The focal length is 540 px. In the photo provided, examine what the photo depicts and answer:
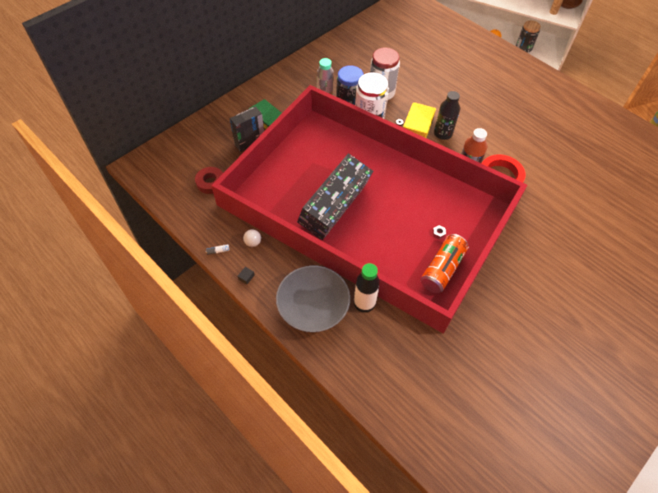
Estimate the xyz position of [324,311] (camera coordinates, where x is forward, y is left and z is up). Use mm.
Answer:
(1138, 10, -136)

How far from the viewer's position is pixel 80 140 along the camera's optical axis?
227.6 cm

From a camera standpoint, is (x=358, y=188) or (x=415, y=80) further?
(x=415, y=80)

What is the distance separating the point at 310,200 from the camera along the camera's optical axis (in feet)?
3.90

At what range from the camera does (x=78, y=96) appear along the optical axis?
1.19 meters

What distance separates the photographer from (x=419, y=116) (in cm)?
140.2

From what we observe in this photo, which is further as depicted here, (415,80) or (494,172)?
(415,80)

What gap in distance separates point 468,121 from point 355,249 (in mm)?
516

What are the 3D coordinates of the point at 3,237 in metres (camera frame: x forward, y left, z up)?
(2.010, 1.209, 0.032)

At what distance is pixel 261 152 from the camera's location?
1.32 metres

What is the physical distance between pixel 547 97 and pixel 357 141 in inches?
22.14

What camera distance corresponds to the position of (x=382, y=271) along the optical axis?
1.19m

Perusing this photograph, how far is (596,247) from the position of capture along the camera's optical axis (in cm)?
123.9

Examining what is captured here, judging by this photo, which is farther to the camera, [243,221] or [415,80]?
[415,80]

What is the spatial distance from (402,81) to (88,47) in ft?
2.67

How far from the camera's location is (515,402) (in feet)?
3.43

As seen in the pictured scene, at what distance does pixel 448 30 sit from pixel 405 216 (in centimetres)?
72.5
